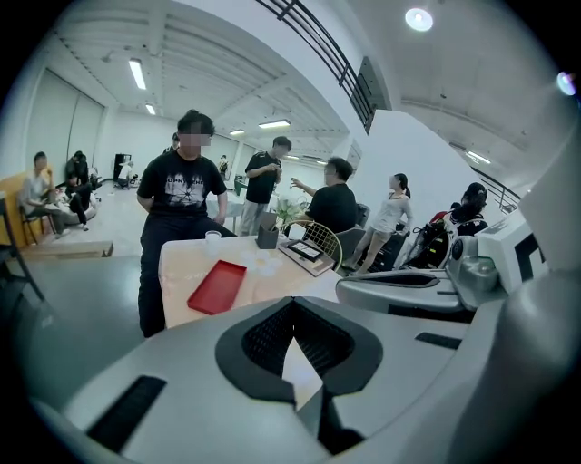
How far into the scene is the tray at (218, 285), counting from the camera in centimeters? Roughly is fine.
35 centimetres

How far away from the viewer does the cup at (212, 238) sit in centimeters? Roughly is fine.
44 centimetres

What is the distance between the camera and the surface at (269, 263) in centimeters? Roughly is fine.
53 centimetres

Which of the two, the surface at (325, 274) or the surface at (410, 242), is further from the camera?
The surface at (410, 242)

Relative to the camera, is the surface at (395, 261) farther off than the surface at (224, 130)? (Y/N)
N

